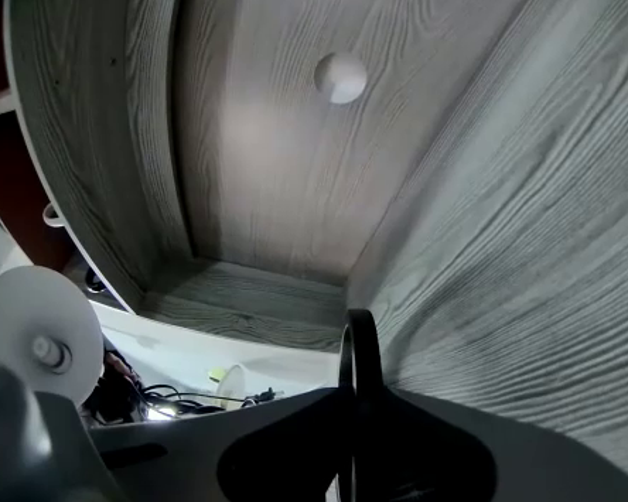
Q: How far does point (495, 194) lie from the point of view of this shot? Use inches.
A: 4.2 in from the camera.
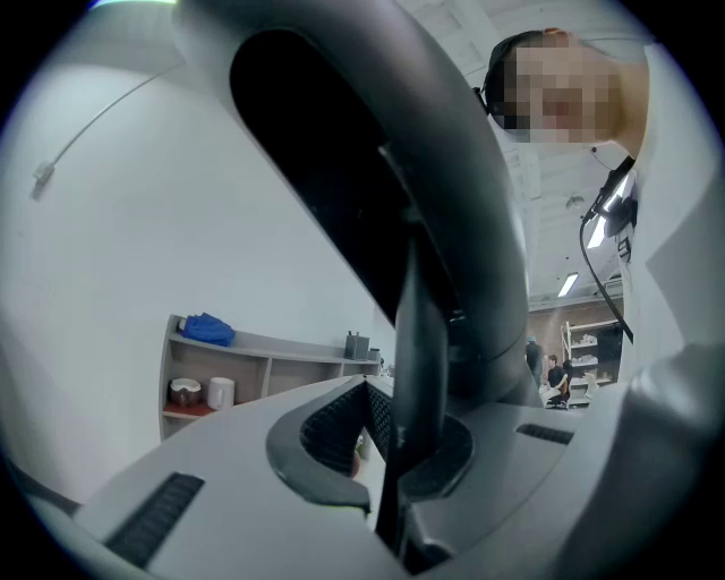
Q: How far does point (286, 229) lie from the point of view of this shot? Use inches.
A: 31.0 in from the camera.
